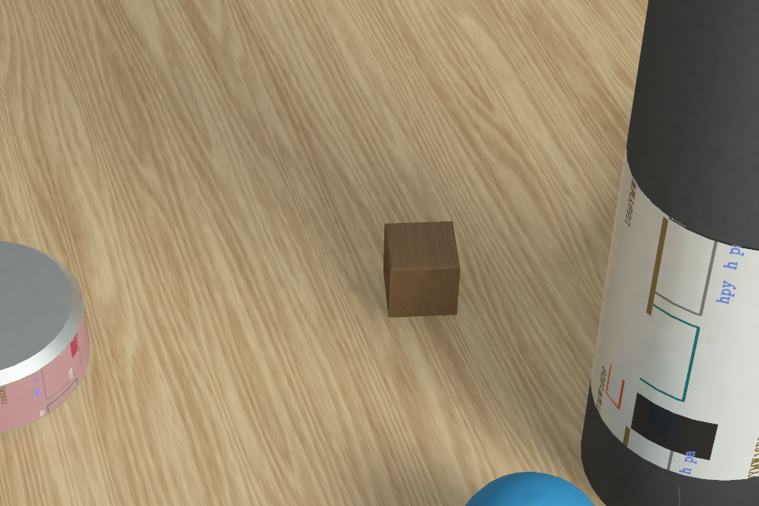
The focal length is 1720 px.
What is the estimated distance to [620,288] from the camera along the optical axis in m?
0.602

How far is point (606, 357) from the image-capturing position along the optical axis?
0.629 metres

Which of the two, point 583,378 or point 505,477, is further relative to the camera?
point 583,378

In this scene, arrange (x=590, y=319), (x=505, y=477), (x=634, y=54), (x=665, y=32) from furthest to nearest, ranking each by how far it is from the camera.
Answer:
(x=634, y=54)
(x=590, y=319)
(x=505, y=477)
(x=665, y=32)

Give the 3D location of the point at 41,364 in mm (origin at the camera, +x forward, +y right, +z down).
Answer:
(672, -132, 44)

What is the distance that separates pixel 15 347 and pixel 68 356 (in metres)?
0.022

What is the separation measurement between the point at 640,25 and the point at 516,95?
9.1 cm

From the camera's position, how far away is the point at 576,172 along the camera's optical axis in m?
0.811

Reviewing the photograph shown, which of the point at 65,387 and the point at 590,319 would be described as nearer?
the point at 65,387

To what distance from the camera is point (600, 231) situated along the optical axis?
0.781 metres

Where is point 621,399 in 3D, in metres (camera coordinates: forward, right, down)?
(0.626, 0.088, 0.054)

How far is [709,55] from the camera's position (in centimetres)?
50.9

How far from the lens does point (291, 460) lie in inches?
26.77

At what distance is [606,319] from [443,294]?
0.121 m

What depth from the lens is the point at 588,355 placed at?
72.5 cm

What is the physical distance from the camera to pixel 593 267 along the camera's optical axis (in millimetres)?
764

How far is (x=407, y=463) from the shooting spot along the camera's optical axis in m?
0.680

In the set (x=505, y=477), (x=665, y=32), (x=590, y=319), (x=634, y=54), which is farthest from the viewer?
(x=634, y=54)

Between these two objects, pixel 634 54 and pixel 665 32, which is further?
pixel 634 54

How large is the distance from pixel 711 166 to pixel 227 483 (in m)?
0.243

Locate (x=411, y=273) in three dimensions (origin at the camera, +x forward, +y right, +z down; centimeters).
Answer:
(72.0, 1.3, 0.8)

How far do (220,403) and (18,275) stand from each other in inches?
3.86

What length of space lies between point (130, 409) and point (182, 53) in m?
0.241
